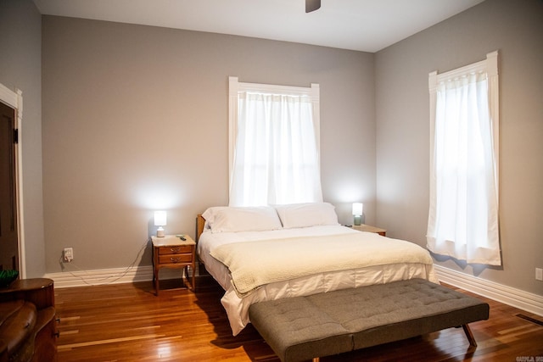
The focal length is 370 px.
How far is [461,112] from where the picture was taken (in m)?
3.88

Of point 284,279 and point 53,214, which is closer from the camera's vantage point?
point 284,279

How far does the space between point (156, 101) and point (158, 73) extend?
33cm

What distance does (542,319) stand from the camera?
3.10 meters

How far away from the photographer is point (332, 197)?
5.07m

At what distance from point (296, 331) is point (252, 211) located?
2.24 meters

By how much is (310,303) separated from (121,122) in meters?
2.98

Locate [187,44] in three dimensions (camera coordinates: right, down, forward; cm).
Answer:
(-100, -162, 440)

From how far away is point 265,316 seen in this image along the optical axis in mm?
2354

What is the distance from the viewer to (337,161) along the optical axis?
510 centimetres

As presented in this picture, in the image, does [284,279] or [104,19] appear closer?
[284,279]

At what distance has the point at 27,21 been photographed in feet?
11.4

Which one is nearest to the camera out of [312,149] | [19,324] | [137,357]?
[19,324]

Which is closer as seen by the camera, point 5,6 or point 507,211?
point 5,6

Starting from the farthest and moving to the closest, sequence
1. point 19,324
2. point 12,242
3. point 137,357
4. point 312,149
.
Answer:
1. point 312,149
2. point 12,242
3. point 137,357
4. point 19,324

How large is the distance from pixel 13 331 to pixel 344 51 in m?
4.78

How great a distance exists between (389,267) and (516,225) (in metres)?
1.38

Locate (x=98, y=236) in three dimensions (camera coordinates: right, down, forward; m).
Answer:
(-1.94, 0.62, 4.15)

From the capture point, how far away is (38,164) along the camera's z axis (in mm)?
3836

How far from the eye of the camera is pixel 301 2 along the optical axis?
3682mm

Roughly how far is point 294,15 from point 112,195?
9.29 feet

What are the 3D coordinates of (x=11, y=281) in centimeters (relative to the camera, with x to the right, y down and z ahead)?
(-160, 62, 228)

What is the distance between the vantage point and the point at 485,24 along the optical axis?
365cm
